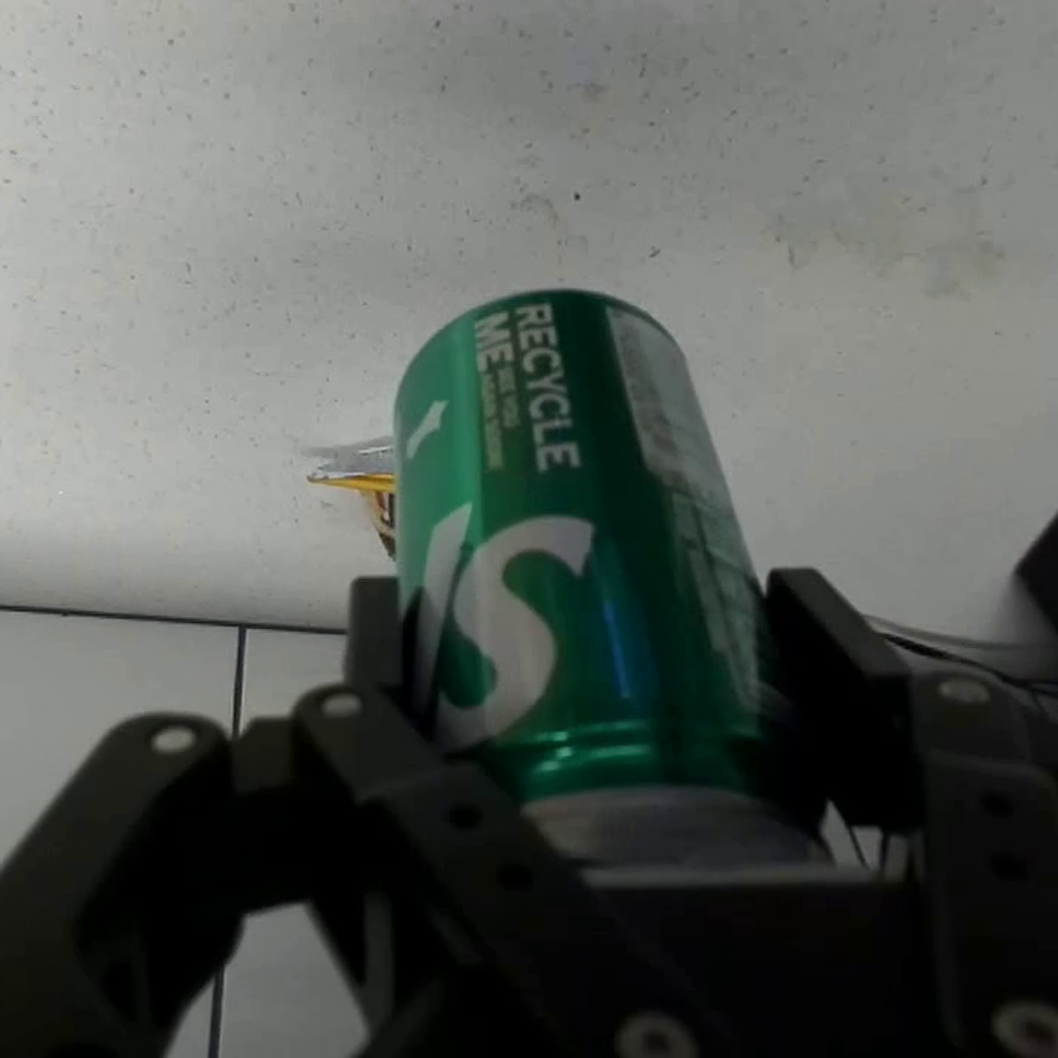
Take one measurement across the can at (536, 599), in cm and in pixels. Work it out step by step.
True size ≈ 5.0 cm
Endpoints: (406, 625), (749, 558)
Apparent size = sqrt((749 - 406)^2 + (625 - 558)^2) = 349 px
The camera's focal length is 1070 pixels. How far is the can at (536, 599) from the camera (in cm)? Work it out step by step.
Distance = focal length * true size / apparent size = 1070 * 5.0 / 349 = 15.3 cm
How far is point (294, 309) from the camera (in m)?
0.580
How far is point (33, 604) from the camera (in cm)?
72.4
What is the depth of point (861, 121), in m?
0.527
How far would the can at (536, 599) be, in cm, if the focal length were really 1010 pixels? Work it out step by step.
Distance = focal length * true size / apparent size = 1010 * 5.0 / 349 = 14.5 cm
